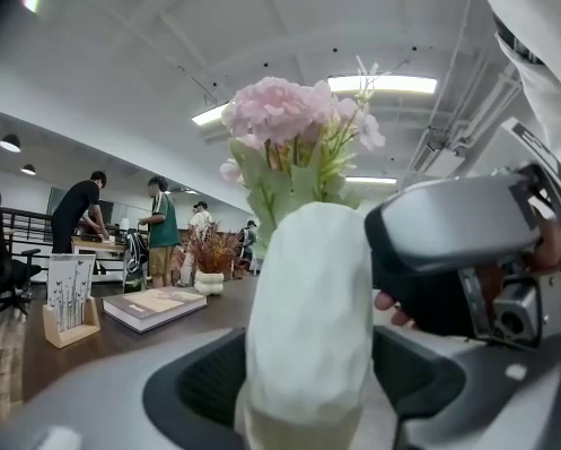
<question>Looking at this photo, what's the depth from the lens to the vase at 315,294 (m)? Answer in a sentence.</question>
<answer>Seen from the camera, the vase at 315,294 lies at a depth of 0.06 m.</answer>
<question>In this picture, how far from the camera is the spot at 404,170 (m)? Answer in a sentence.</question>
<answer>The depth at the spot at 404,170 is 3.74 m.</answer>
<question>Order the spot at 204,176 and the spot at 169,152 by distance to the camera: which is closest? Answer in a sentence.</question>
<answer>Between the spot at 204,176 and the spot at 169,152, the lens is nearest to the spot at 169,152.</answer>
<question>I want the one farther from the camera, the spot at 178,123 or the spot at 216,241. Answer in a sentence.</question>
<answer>When the spot at 178,123 and the spot at 216,241 are compared by camera distance, the farther is the spot at 178,123.</answer>
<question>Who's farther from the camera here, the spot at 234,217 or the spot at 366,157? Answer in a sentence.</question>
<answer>Comparing how far the spot at 234,217 and the spot at 366,157 are from the camera, the farther is the spot at 234,217.</answer>
